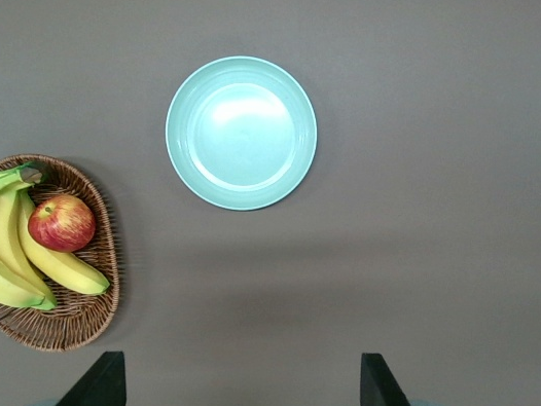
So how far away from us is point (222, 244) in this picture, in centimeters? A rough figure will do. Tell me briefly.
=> Roughly 56 cm.
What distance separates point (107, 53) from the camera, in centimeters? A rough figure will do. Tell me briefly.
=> Depth: 54 cm.
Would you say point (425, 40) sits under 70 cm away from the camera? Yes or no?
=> yes
